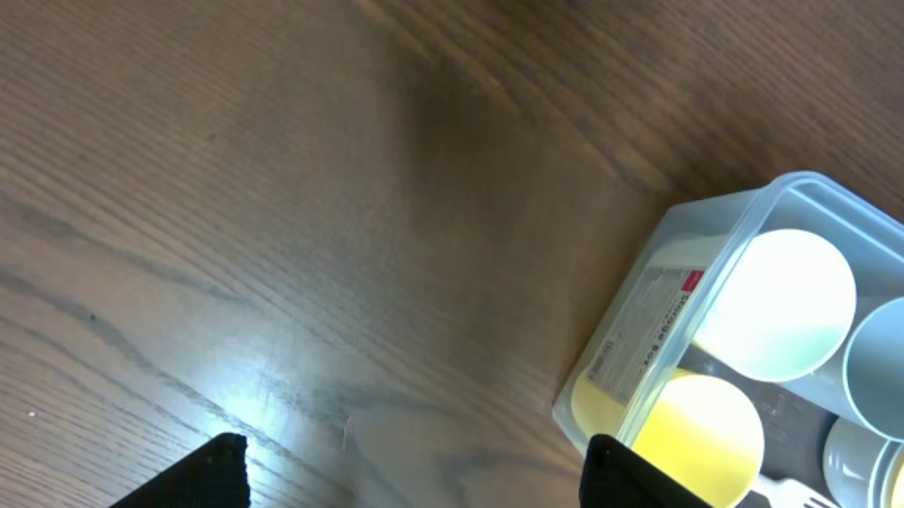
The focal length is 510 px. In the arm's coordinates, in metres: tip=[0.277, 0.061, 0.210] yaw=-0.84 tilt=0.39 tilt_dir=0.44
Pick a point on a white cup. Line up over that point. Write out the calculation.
White cup: pixel (853, 385)
Where the gripper would land: (363, 307)
Offset right in the image: about 0.250 m
Offset up in the image: about -0.032 m
Image right, in the arm's axes = (cos(yaw), sin(yaw)) = (cos(-0.84), sin(-0.84)) = (0.667, -0.745)
Image up, in the arm's axes = (-sin(yaw), cos(yaw)) = (0.745, 0.667)
Move = offset right * image right + offset up * image up = 0.250 * (0.667, -0.745) + (-0.032) * (0.745, 0.667) = (0.143, -0.208) m
Goal = tip + move = (0.277, 0.061) + (0.143, -0.208) = (0.420, -0.147) m
Length of the move = sqrt(0.143^2 + (-0.208)^2) = 0.252 m
Already lined up (within 0.02 m)? 0.252 >= 0.02, so no
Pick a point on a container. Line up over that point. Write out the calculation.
Container: pixel (638, 346)
Where the gripper would land: (363, 307)
Offset right in the image: about 0.142 m
Offset up in the image: about -0.013 m
Image right, in the arm's axes = (cos(yaw), sin(yaw)) = (cos(-0.84), sin(-0.84)) = (0.667, -0.745)
Image up, in the arm's axes = (-sin(yaw), cos(yaw)) = (0.745, 0.667)
Move = offset right * image right + offset up * image up = 0.142 * (0.667, -0.745) + (-0.013) * (0.745, 0.667) = (0.085, -0.114) m
Goal = tip + move = (0.277, 0.061) + (0.085, -0.114) = (0.362, -0.053) m
Length of the move = sqrt(0.085^2 + (-0.114)^2) = 0.142 m
Already lined up (within 0.02 m)? 0.142 >= 0.02, so no
